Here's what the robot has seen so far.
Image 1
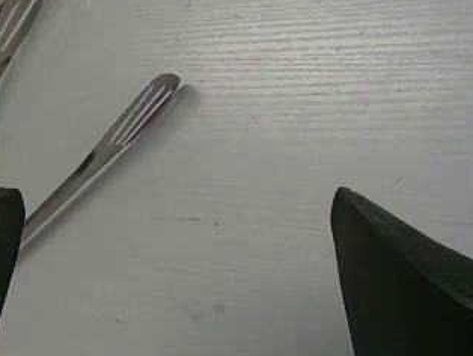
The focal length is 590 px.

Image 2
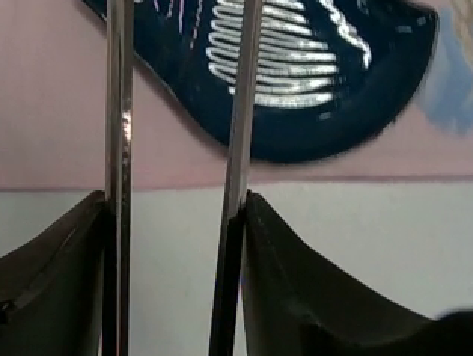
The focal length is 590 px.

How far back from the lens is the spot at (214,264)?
Approximately 0.391 metres
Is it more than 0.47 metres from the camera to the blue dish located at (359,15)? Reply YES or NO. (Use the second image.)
NO
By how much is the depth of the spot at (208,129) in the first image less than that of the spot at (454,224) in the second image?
0.062 metres
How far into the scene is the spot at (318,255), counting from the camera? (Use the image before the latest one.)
Approximately 0.331 metres
